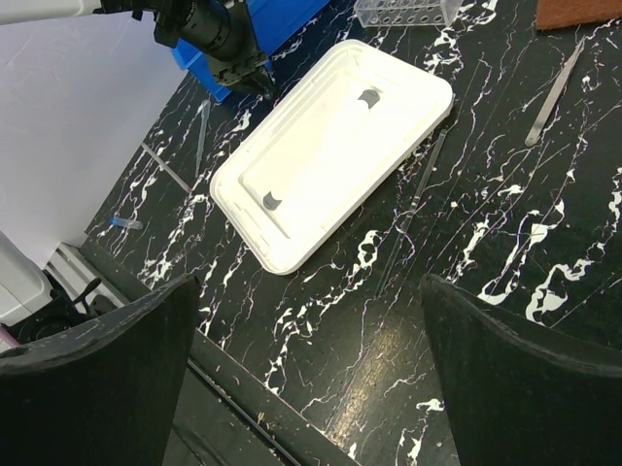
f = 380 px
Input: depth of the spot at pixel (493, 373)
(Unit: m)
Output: The spot at pixel (493, 373) sits about 0.090 m away.
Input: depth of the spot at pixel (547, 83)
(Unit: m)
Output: The spot at pixel (547, 83) sits about 0.382 m away.
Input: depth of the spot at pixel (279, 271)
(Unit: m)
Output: The spot at pixel (279, 271) sits about 0.439 m away.
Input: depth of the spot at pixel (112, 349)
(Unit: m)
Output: The spot at pixel (112, 349) sits about 0.085 m away.
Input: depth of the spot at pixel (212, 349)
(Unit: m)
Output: The spot at pixel (212, 349) sits about 0.461 m away.
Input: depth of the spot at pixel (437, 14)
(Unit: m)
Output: The spot at pixel (437, 14) sits about 0.467 m away.
